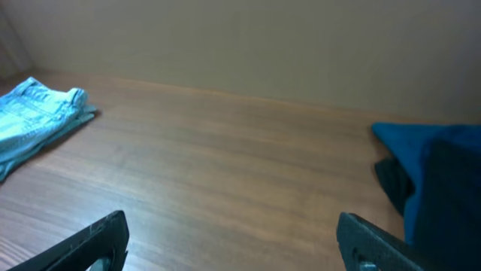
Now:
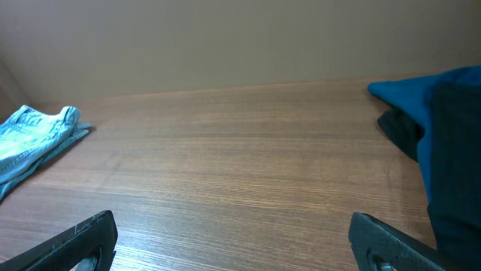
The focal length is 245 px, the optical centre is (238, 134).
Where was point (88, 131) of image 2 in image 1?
[93, 115]
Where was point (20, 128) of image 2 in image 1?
[25, 101]
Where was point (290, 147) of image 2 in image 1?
[290, 176]
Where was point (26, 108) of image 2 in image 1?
[33, 80]
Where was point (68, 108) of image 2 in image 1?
[76, 89]
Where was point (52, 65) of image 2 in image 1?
[62, 36]
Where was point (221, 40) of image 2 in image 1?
[239, 49]
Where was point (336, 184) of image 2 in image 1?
[327, 225]
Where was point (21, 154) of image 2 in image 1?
[27, 134]
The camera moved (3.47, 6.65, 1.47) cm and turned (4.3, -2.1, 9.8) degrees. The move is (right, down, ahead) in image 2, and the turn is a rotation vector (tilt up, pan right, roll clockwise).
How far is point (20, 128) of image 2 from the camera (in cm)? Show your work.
Same point in image 1: (25, 101)
Lens distortion: small
Without the rotation = (25, 101) rotated by (-4.3, 2.1, -9.8) degrees = (40, 155)
Shift in y = 155 − 128 = 27 px
Pixels from centre = 155 − 134 = 21 px
Depth = (focal length × move down − pixels from centre × move ahead) / shift = (245 × 6.65 − 21 × 1.47) / 27 = (1629.25 − 30.87) / 27 = 1598.38 / 27 = 59.2 cm
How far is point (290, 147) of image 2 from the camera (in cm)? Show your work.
Same point in image 1: (290, 176)
Lens distortion: small
Without the rotation = (290, 176) rotated by (-4.3, 2.1, -9.8) degrees = (308, 185)
Shift in y = 185 − 147 = 38 px
Pixels from centre = 185 − 134 = 51 px
Depth = (focal length × move down − pixels from centre × move ahead) / shift = (245 × 6.65 − 51 × 1.47) / 38 = (1629.25 − 74.97) / 38 = 1554.28 / 38 = 40.9 cm
